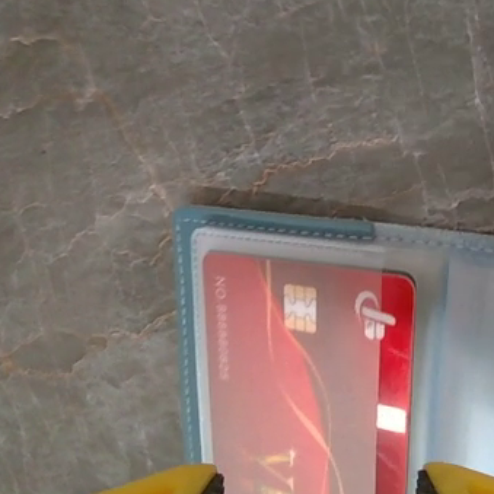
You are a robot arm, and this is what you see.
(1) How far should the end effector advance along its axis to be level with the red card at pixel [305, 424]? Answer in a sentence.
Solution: The fingertips would draw even with the red card at pixel [305, 424] after a forward move of 39 mm.
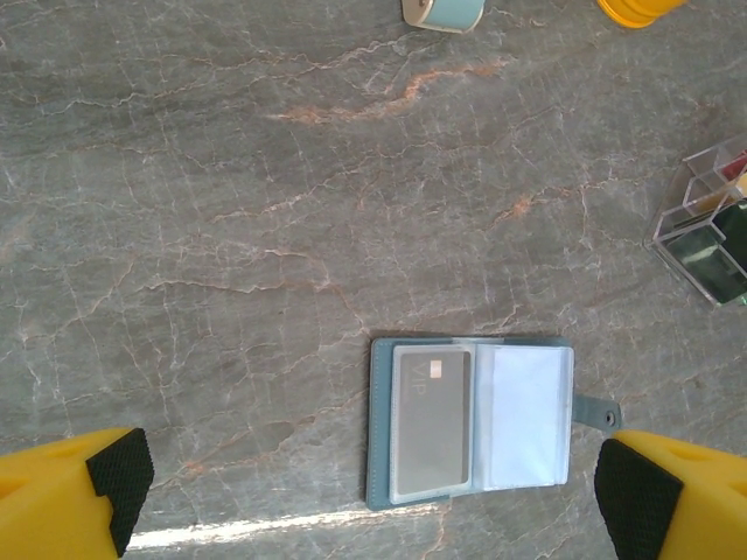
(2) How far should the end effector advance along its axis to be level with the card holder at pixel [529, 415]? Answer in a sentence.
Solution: The fingertips would draw even with the card holder at pixel [529, 415] after a forward move of 175 mm.
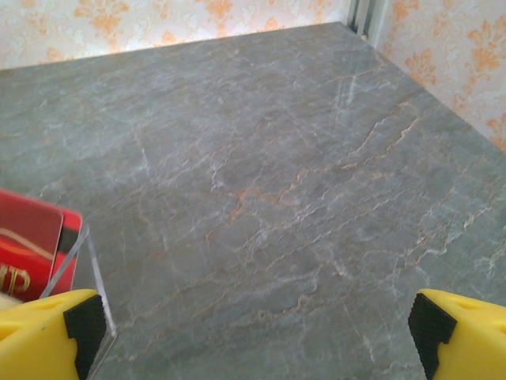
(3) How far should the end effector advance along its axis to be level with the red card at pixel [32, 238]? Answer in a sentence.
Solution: The fingertips would draw even with the red card at pixel [32, 238] after a forward move of 34 mm.
